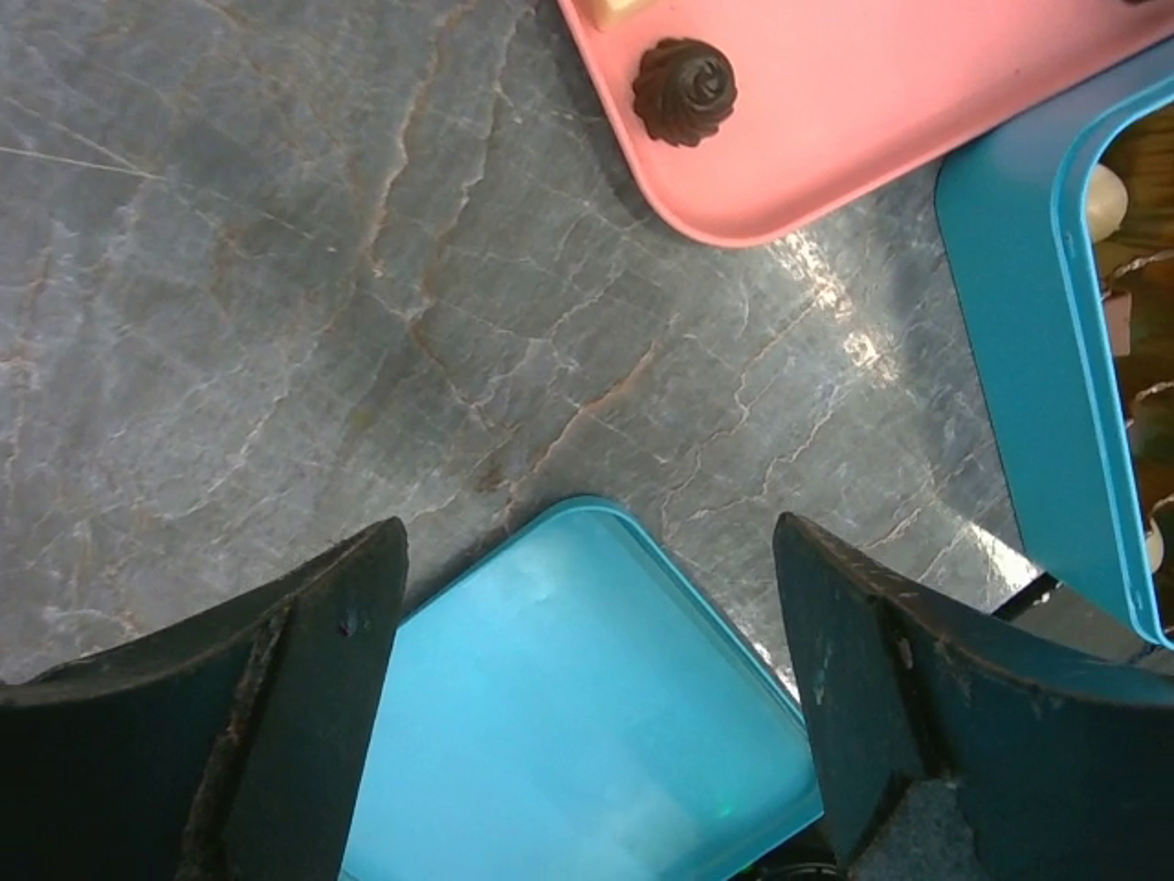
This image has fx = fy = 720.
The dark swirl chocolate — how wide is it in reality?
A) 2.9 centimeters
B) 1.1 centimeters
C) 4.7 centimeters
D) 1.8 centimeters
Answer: A
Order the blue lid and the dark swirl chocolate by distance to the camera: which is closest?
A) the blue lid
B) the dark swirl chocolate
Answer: B
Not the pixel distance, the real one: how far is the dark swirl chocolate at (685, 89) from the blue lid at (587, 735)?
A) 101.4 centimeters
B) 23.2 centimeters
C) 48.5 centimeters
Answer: B
